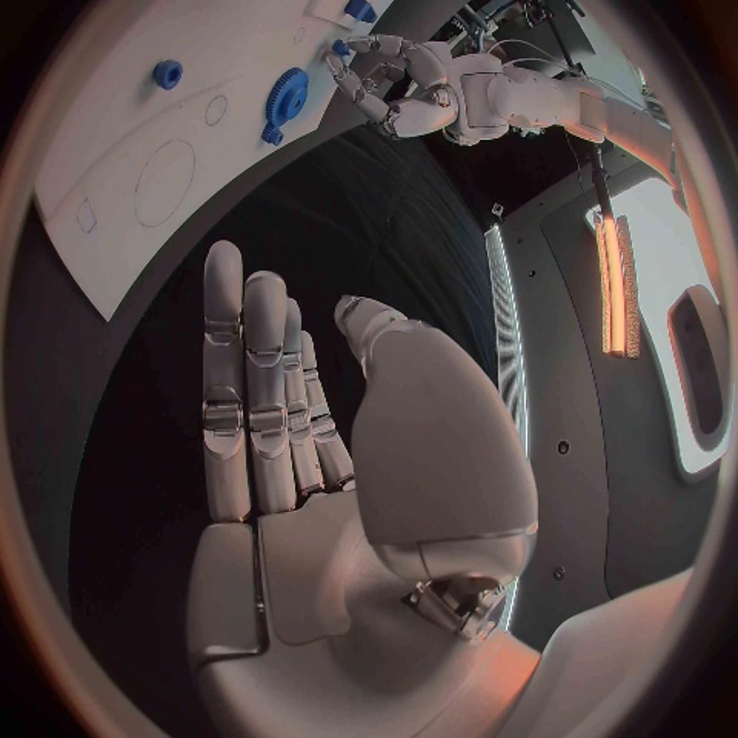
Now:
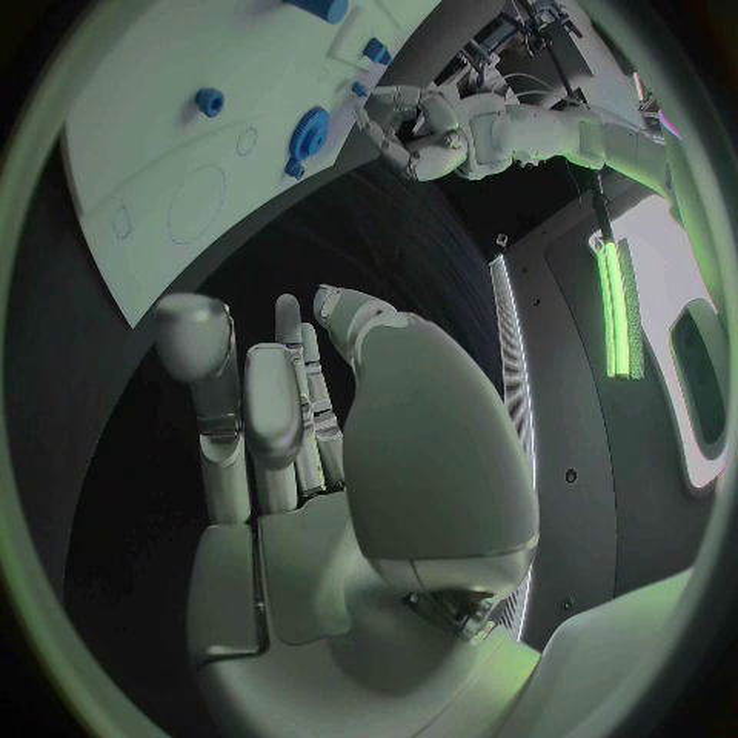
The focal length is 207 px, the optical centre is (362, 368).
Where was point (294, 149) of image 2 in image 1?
[270, 114]
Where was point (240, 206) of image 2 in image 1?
[214, 179]
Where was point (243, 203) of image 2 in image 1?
[217, 176]
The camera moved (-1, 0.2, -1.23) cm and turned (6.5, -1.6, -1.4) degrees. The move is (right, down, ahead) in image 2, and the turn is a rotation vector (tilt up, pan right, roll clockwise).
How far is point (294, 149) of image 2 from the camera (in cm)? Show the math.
Match in image 1: (270, 114)
Lens distortion: too large to triangulate
Depth: about 18.2 cm
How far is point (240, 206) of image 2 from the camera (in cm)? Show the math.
Match in image 1: (214, 179)
Lens distortion: too large to triangulate
Depth: about 18.5 cm
